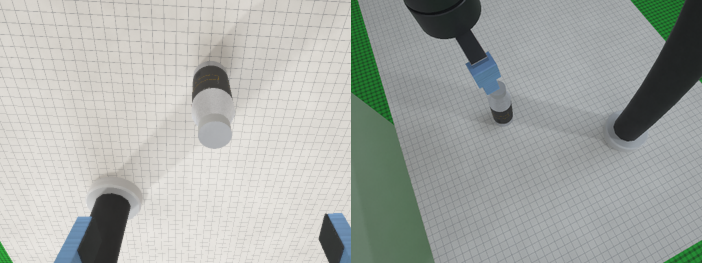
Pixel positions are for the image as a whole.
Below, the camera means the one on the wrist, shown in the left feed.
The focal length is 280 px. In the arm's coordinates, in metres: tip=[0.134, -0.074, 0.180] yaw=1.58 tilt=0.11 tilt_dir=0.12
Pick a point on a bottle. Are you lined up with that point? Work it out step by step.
Bottle: at (212, 104)
Spot straight below the gripper: (202, 56)
Gap right in the picture ≈ 0.008 m
Gap up in the picture ≈ -0.010 m
Picture right, in the arm's axes = (cos(yaw), sin(yaw)) = (cos(1.58), sin(1.58)) = (-0.009, 1.000)
Picture up, in the arm's axes = (-sin(yaw), cos(yaw)) = (-1.000, -0.009)
Move = gap right · picture right + gap up · picture up = 0.008 · (-0.009, 1.000) + (-0.010) · (-1.000, -0.009) = (0.010, 0.008) m
Goal = tip + move = (0.134, -0.074) + (0.010, 0.008) = (0.144, -0.066) m
Length of the move = √(0.010² + 0.008²) = 0.013 m
Lined up (within 0.02 m)? 0.013 < 0.02, so yes
